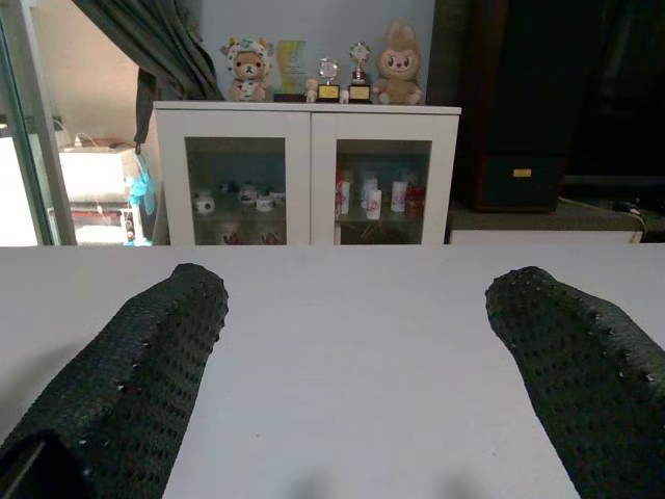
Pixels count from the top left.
please estimate depth for pixel (x=188, y=128)
[inches] Round it.
38 inches

Could you estimate how far pixel (x=280, y=295) is from the camera in inches? Round it.
17 inches

From the camera, how far is pixel (x=299, y=451) in inches? Round it.
10 inches

Taking 70 inches as the threshold, is pixel (x=156, y=119) beyond it from the camera? (yes/no)
no

Camera-wise, pixel (x=233, y=235) or pixel (x=126, y=350), which is closer?
pixel (x=126, y=350)

please estimate depth for pixel (x=546, y=320)
[inches] Round it.
3 inches

how far is it pixel (x=233, y=235) to pixel (x=299, y=451)
[inches] Round it.
35 inches

